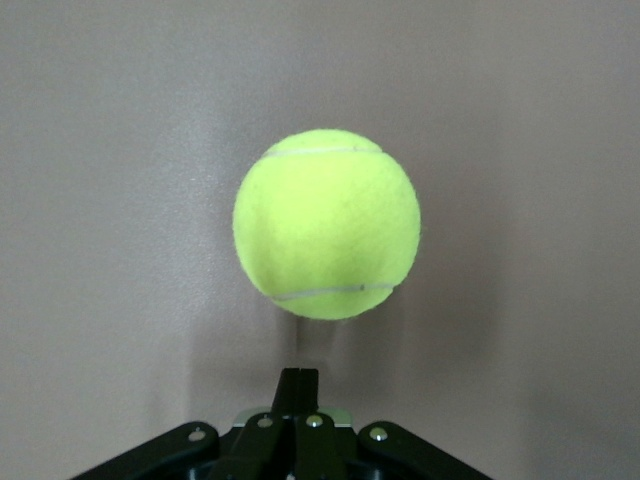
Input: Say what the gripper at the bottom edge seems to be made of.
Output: Black plastic with metal screws
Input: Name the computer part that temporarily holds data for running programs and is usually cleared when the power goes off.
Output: RAM
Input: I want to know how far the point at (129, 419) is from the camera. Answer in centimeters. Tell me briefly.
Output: 15.8 centimetres.
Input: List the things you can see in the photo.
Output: A tennis ball on a plain grey surface and a black gripper are in view.
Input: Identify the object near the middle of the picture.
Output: It is a yellow-green tennis ball.
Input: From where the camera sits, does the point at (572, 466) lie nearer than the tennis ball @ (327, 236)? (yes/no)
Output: no
